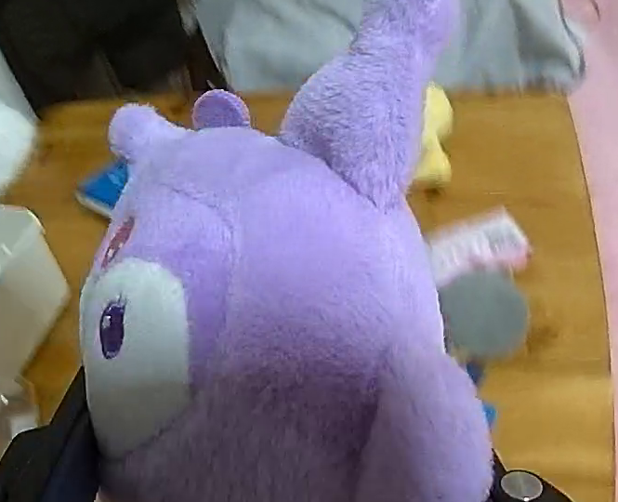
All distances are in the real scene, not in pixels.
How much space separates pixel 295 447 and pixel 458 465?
0.97 inches

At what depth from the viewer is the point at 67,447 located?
0.086 metres

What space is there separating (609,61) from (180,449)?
840 mm

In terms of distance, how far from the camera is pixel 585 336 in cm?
34.5

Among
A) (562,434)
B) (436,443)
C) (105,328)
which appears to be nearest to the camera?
(436,443)

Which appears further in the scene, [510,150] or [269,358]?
[510,150]

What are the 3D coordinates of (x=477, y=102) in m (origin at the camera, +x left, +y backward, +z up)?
(-0.166, -0.528, 0.142)

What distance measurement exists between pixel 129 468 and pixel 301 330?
1.55 inches

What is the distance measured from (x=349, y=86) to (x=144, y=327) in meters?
0.054

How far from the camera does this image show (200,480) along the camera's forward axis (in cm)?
8.3

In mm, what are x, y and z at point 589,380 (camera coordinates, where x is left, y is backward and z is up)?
(-177, -323, -82)

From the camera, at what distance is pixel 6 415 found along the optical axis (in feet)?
1.228

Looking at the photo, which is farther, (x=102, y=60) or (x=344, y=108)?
(x=102, y=60)

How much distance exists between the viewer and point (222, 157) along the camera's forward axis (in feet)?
0.325

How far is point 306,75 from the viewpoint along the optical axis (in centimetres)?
81.1

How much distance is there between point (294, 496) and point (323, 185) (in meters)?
0.050

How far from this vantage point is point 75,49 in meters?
0.727

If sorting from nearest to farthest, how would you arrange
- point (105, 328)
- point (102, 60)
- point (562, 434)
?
point (105, 328)
point (562, 434)
point (102, 60)

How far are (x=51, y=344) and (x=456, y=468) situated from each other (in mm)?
418

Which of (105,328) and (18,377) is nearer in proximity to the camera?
(105,328)

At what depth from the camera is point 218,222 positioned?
90 mm

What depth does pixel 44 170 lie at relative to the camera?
593 mm

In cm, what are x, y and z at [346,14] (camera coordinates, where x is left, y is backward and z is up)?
(-6.3, -82.8, 36.3)
